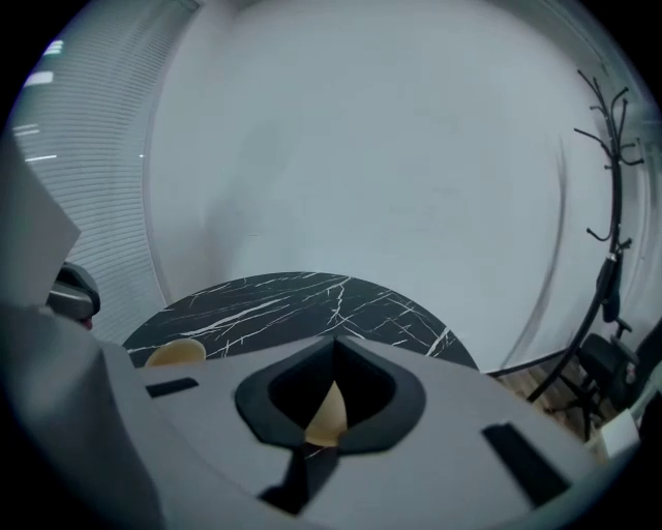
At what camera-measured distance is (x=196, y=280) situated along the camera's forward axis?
73.8cm

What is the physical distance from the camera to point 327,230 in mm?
583

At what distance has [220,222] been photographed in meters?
0.675

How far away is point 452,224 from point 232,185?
944 millimetres

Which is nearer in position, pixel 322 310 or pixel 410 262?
pixel 322 310

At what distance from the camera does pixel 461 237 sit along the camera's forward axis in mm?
484

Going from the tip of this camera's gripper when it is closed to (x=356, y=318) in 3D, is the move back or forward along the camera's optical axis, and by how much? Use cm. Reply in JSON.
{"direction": "forward", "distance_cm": 25.3}

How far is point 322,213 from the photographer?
22.45 inches

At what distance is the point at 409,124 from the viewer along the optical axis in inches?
16.04

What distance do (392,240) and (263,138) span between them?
2.225 ft

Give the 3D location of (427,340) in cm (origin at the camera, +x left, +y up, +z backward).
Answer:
(-19.6, -16.2, -27.8)

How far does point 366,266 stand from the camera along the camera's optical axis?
0.588 metres

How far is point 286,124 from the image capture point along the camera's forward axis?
48.8 centimetres

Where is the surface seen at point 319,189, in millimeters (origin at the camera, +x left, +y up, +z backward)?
(56, 272, -548)

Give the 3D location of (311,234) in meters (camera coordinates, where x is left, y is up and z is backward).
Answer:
(0.087, 0.111, -0.600)

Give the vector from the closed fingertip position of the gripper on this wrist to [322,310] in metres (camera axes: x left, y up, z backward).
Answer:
(0.024, -0.070, -0.286)

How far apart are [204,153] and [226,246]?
0.533 metres

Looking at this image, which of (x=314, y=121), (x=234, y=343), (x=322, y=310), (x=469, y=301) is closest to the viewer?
(x=234, y=343)

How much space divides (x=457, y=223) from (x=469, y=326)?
48.6 centimetres

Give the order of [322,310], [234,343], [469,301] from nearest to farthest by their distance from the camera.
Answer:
[234,343] → [322,310] → [469,301]

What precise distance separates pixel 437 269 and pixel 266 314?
0.603 meters

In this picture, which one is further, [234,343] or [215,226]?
[215,226]

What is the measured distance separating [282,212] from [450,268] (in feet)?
2.306

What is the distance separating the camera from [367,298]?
1.463 ft

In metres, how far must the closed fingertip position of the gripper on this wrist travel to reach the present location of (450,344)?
0.311

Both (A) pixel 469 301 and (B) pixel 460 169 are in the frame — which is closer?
(B) pixel 460 169

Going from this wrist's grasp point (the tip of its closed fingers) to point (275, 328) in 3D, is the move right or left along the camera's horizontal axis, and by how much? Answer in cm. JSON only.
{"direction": "left", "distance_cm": 12.3}
